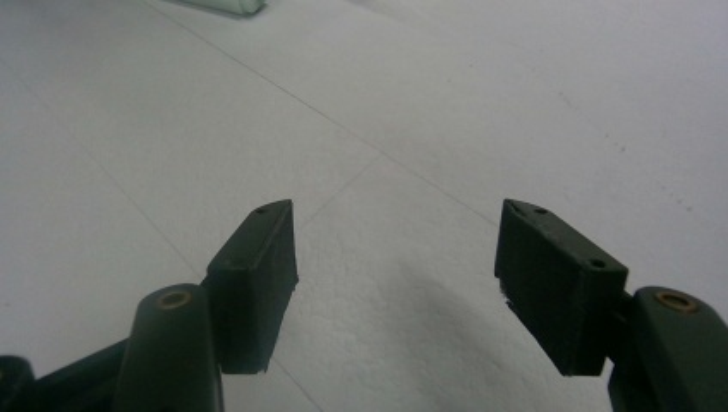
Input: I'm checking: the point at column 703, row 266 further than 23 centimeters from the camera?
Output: Nope.
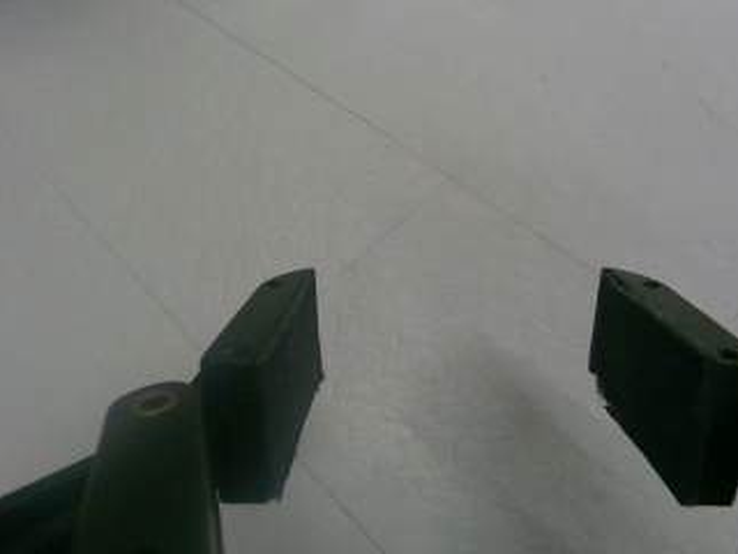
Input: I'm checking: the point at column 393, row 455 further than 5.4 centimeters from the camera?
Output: Yep.
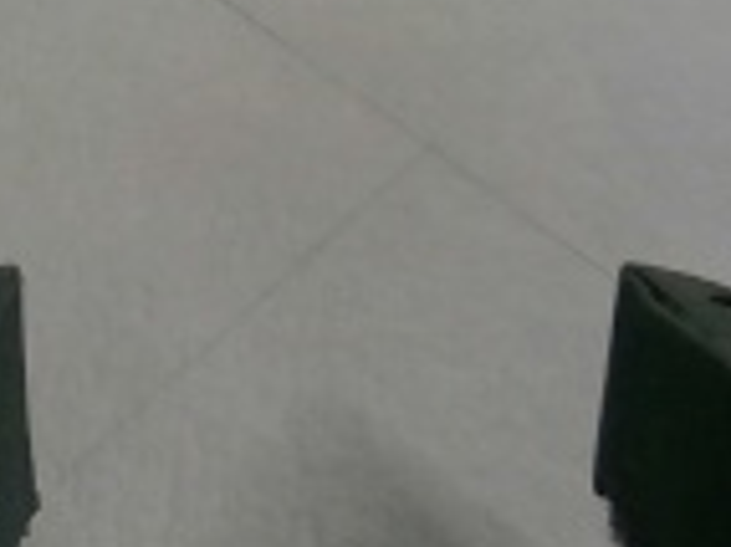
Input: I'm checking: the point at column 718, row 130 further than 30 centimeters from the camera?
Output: Nope.
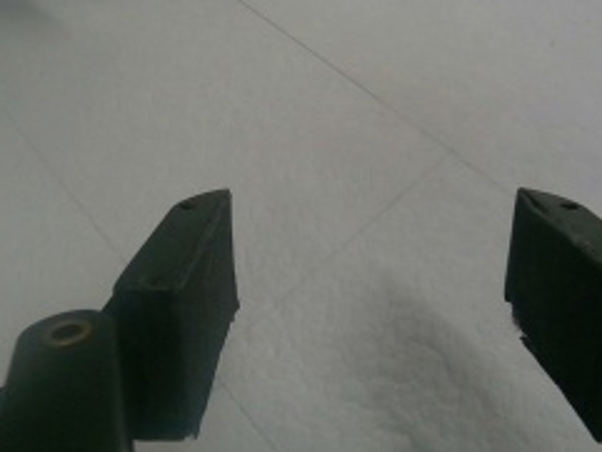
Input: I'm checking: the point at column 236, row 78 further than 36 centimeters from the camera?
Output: Nope.
